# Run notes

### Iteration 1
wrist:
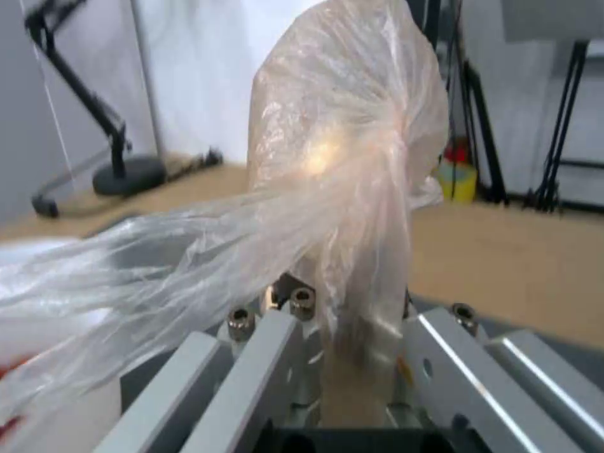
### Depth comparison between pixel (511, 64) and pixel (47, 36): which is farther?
Pixel (511, 64)

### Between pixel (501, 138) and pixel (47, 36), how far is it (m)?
2.59 metres

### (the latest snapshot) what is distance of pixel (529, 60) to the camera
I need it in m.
2.07 metres

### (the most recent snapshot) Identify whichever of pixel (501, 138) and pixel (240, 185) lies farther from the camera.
Pixel (501, 138)


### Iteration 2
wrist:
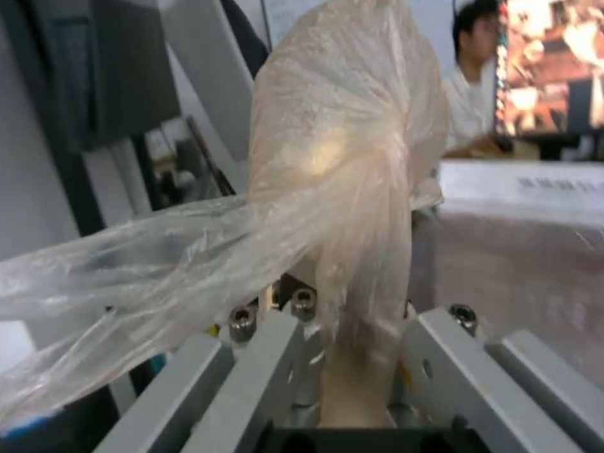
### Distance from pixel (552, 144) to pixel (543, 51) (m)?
0.21 metres

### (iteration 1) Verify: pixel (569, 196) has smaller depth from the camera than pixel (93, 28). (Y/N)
N


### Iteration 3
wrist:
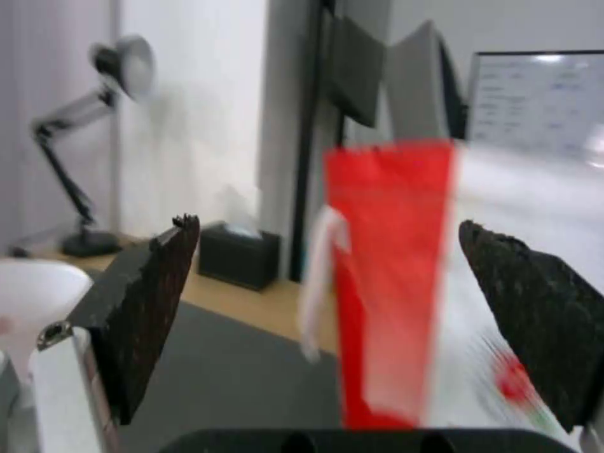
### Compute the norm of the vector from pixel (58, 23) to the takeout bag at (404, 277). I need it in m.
1.29 metres

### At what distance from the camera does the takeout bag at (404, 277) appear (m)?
0.19 metres

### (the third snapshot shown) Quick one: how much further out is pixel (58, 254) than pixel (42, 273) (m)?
0.33 metres


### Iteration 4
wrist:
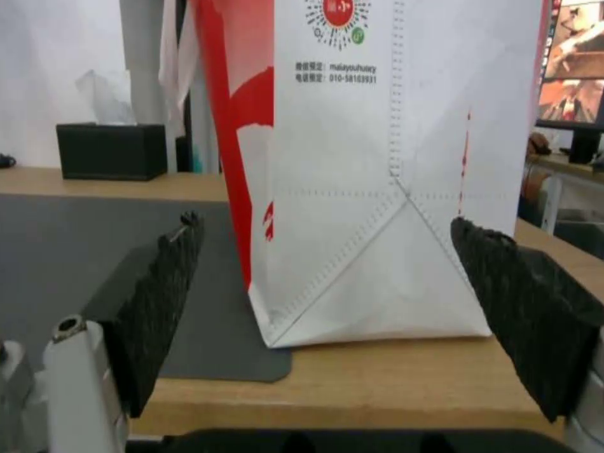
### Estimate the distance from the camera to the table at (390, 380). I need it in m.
0.22 metres

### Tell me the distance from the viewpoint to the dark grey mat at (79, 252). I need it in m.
0.39 metres

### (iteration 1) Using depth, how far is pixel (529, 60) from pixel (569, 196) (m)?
0.78 metres

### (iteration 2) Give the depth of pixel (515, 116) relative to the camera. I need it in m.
0.95 metres

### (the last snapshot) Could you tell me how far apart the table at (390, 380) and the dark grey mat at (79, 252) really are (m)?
0.39 metres

